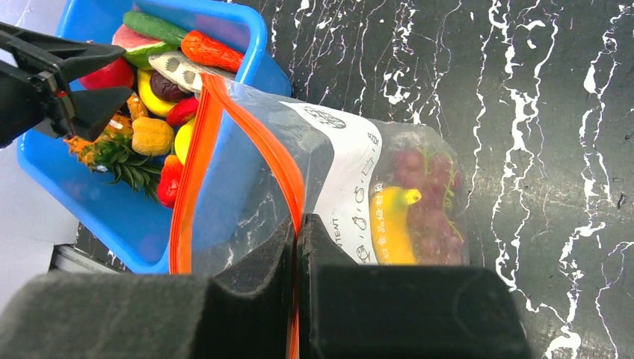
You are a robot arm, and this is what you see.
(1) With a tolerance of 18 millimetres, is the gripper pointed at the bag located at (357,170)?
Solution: no
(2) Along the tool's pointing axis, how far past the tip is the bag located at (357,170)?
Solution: 3.2 centimetres
